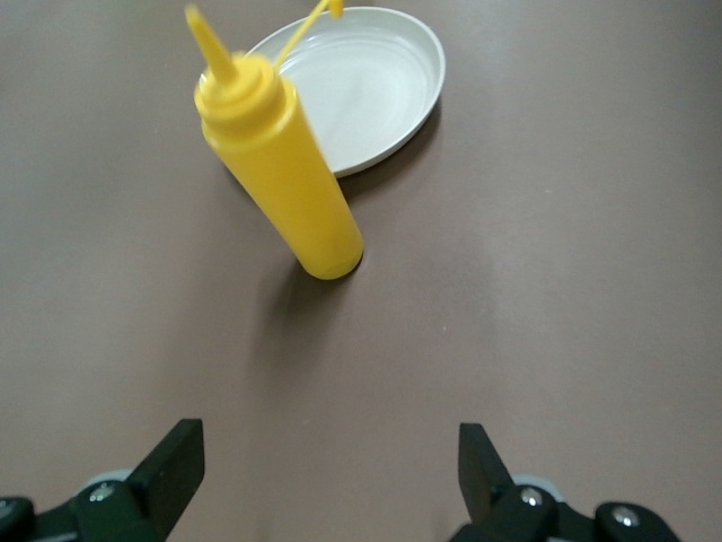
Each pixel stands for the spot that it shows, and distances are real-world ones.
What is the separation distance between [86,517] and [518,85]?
37.5 cm

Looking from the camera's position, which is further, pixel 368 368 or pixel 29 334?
pixel 29 334

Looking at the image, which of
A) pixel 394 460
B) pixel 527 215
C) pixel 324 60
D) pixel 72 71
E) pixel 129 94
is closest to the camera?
pixel 394 460

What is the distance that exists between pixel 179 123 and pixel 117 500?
1.286ft

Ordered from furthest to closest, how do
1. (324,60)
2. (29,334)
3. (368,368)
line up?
(324,60), (29,334), (368,368)

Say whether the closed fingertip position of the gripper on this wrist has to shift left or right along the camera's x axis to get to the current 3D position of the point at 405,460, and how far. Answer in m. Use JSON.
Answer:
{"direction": "right", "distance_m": 0.034}

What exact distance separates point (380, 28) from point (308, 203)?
251 mm

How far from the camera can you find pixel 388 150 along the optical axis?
31.1cm

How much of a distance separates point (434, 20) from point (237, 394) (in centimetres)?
37.1

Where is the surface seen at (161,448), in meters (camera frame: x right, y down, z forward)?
(-0.059, 0.051, 0.127)

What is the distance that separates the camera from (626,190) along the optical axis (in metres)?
0.286

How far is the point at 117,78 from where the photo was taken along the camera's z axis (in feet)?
1.572

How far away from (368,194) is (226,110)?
162 millimetres

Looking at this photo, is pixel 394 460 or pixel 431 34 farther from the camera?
pixel 431 34

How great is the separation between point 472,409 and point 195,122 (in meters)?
0.355

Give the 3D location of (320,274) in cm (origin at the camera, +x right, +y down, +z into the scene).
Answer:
(-2.9, 0.1, 29.5)

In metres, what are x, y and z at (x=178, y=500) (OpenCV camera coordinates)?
(-0.056, 0.068, 0.130)

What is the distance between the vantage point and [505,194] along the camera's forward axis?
0.304m

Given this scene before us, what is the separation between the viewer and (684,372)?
23.0cm

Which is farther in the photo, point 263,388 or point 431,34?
point 431,34

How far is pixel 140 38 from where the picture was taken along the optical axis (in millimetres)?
509

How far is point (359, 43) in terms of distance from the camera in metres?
0.399

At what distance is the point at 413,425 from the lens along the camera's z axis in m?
0.246

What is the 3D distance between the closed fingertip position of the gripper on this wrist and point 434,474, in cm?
9.7

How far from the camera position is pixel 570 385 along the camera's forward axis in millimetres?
239

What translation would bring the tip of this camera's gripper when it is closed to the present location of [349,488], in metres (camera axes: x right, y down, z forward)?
(0.003, 0.058, 0.073)

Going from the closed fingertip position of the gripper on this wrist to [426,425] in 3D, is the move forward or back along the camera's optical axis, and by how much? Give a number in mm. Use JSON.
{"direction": "forward", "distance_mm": 81}
